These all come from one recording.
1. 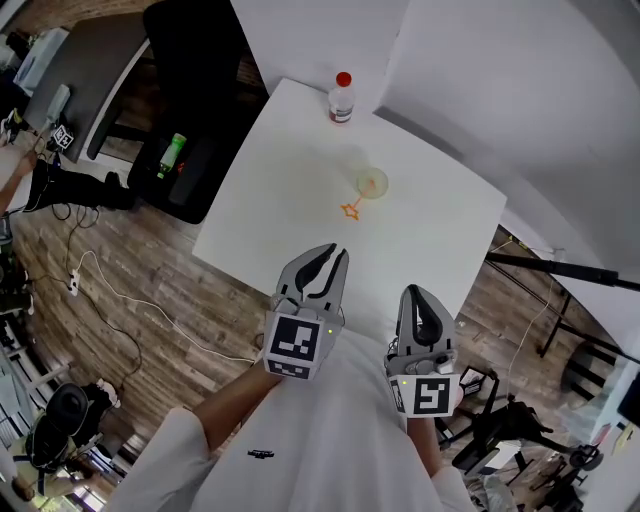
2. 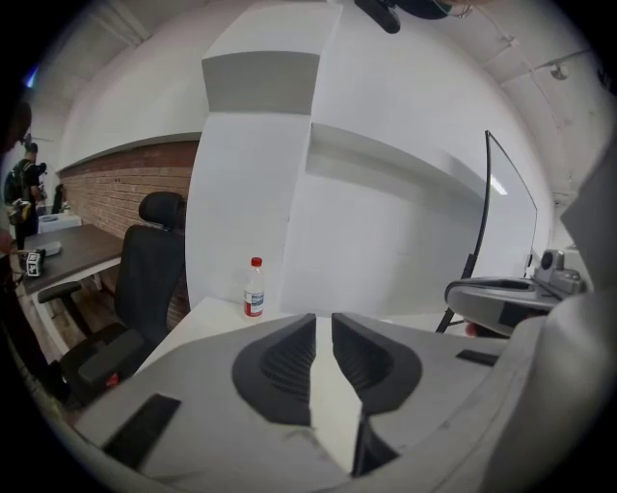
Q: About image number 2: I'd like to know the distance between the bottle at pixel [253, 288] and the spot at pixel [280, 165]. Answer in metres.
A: about 0.379 m
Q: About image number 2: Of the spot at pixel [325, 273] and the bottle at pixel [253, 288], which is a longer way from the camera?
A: the spot at pixel [325, 273]
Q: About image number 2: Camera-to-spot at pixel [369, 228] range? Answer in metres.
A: about 0.635 m
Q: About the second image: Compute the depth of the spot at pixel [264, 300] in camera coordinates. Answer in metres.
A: about 0.489 m
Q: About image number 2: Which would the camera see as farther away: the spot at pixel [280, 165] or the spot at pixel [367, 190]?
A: the spot at pixel [367, 190]
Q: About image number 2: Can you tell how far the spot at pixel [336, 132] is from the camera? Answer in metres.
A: about 0.435 m
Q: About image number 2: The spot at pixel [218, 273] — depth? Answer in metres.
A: about 0.467 m
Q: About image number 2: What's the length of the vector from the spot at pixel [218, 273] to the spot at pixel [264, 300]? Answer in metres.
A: about 0.195 m
